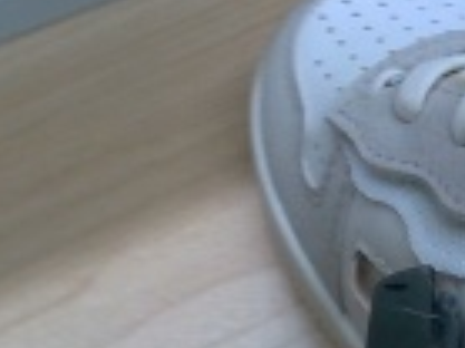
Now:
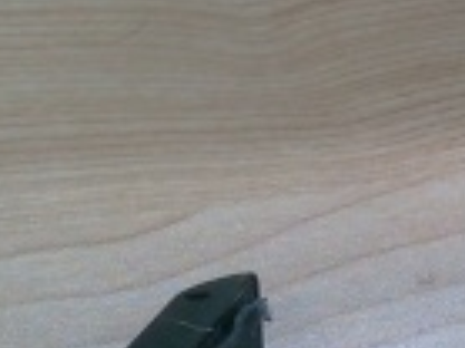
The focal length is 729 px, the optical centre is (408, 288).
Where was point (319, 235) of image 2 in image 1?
out of view
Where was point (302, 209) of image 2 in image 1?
out of view
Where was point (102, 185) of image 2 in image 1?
out of view
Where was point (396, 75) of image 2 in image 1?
out of view
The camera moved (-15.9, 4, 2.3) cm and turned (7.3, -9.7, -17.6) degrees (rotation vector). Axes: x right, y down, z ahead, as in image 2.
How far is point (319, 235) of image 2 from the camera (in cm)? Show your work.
Match in image 1: out of view, so can't triangulate
Estimated depth ≈ 12.5 cm
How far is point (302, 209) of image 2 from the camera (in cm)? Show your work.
Match in image 1: out of view, so can't triangulate
Estimated depth ≈ 12.8 cm
